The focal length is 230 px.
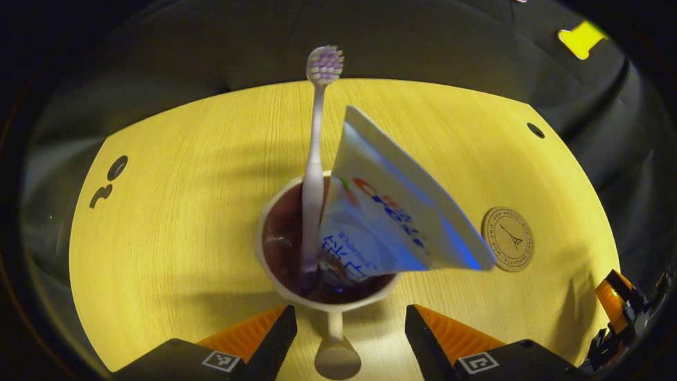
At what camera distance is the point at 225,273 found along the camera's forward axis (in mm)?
167

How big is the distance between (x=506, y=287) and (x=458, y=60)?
407 millimetres

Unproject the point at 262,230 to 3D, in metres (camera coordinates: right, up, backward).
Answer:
(-0.036, -0.020, -0.099)

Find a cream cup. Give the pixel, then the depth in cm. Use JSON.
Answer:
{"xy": [333, 311], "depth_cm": 7.9}

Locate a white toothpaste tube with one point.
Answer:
(389,214)

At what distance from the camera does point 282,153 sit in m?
0.243

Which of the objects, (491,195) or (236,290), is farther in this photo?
(491,195)

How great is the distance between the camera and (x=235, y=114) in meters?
0.279

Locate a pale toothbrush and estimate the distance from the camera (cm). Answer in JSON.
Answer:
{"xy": [313, 166], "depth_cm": 10.8}

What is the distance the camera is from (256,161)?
0.234 meters

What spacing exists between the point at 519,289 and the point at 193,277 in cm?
34.2

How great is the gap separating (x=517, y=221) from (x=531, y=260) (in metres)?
0.061

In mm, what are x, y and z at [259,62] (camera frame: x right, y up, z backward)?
(-120, 219, -266)

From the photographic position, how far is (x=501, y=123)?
0.316 m

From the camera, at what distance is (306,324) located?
14.9 centimetres

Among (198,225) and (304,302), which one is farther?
(198,225)

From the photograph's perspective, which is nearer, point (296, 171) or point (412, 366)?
point (412, 366)

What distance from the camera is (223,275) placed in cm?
16.6

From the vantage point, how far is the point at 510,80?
1.072 ft

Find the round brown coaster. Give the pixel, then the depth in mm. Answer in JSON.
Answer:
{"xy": [508, 239], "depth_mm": 196}

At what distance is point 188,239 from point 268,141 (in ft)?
0.503

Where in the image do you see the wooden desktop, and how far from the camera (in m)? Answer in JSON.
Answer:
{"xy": [188, 235], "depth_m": 0.182}
